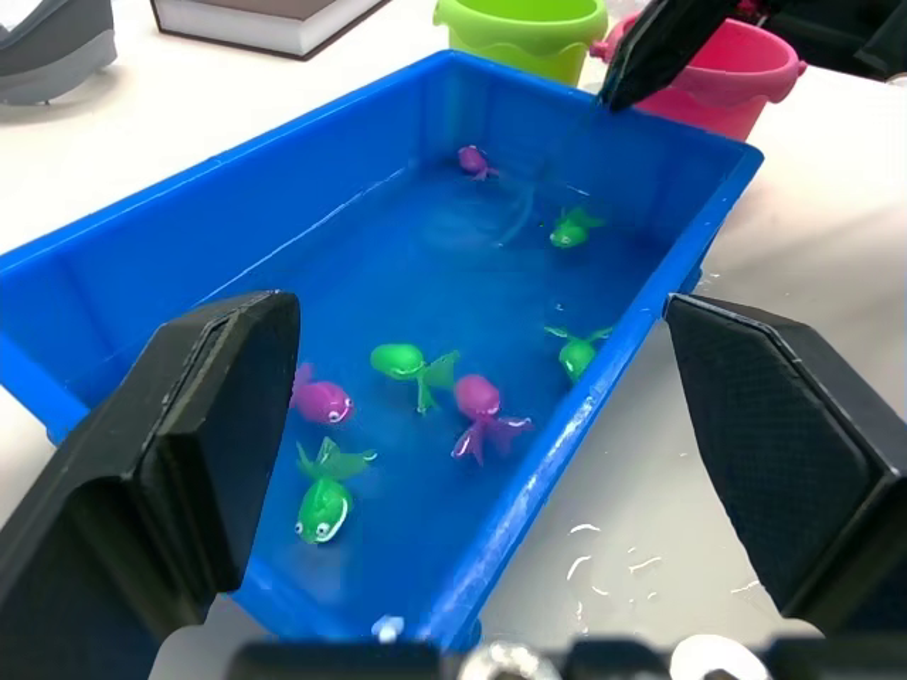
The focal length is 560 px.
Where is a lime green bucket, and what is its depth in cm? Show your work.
Location: (536, 36)
Opposite edges: (449, 43), (590, 43)
Apparent size = 590 - 449 = 141 px
True size ≈ 9.2 cm
Distance = focal length * true size / apparent size = 560 * 9.2 / 141 = 36.5 cm
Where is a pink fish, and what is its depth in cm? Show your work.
Location: (476, 395)
Opposite edges: (454, 448), (500, 400)
Apparent size = sqrt((500 - 454)^2 + (448 - 400)^2) = 66 px
True size ≈ 2.7 cm
Distance = focal length * true size / apparent size = 560 * 2.7 / 66 = 22.9 cm
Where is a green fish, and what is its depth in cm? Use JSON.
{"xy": [326, 506], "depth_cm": 19.1}
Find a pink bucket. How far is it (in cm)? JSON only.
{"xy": [731, 84], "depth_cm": 30.8}
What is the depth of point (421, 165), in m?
0.36
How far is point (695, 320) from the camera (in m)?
0.09
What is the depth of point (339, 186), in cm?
30.5
